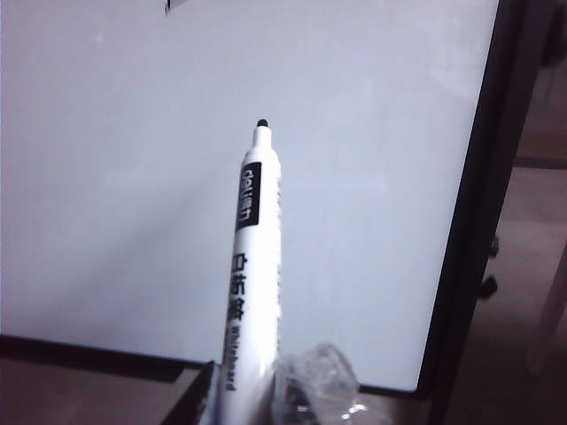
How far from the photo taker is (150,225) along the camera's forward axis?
0.463 metres

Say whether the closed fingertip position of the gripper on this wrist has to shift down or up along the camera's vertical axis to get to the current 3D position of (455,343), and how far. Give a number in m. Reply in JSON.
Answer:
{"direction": "down", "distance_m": 0.112}

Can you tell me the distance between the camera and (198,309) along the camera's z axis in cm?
51.2

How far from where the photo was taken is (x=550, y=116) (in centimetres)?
275.1

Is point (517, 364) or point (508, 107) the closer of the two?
point (508, 107)

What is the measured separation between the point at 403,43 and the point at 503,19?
0.250 feet

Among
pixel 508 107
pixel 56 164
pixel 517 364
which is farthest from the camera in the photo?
pixel 517 364

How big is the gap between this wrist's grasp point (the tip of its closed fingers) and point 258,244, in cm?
3.6

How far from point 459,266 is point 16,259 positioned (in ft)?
1.747

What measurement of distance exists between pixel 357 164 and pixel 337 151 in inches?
0.90

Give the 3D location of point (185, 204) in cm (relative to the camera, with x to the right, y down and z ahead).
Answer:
(-11.3, -0.7, 44.4)

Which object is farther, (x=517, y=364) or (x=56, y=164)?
(x=517, y=364)

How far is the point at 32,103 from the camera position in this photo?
411 mm

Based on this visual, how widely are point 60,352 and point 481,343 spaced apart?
138.5 cm

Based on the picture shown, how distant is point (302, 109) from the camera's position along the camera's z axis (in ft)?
1.236

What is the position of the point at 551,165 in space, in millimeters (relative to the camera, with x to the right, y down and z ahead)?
(1880, -330, 2894)

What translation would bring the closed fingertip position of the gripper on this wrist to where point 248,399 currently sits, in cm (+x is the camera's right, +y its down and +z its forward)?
(0.0, 0.5, -0.5)

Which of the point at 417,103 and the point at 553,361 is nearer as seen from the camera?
the point at 417,103

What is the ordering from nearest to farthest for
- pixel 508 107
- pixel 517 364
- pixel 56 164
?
pixel 508 107, pixel 56 164, pixel 517 364

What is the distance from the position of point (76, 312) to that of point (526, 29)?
59.1 centimetres

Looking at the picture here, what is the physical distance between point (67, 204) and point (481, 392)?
132.8cm

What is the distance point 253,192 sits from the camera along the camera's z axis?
132 millimetres

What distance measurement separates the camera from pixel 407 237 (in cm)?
42.3

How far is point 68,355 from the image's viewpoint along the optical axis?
569mm

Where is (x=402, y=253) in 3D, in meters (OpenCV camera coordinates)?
(0.123, 0.046, 0.433)

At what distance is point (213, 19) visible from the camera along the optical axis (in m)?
0.352

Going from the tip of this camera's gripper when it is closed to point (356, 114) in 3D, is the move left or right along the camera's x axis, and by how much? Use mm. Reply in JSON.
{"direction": "right", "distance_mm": 72}
